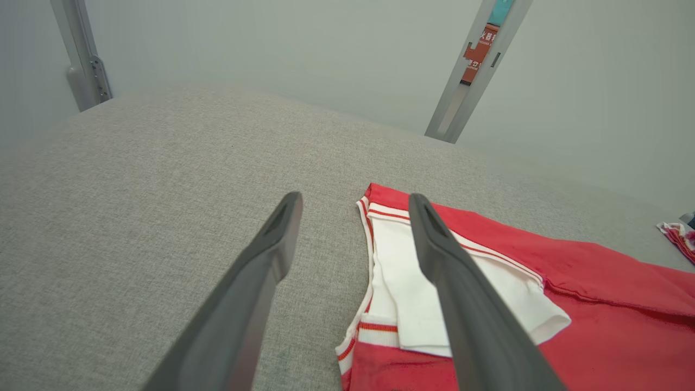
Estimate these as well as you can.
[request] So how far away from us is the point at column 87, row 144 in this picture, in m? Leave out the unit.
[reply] 0.263
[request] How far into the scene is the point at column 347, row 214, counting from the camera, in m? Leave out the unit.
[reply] 0.257
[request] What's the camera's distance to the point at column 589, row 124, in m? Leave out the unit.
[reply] 0.699
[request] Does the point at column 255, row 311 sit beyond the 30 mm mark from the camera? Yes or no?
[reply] yes
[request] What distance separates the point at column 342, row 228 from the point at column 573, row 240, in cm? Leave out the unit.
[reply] 26.4
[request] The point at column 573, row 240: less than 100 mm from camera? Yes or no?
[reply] no
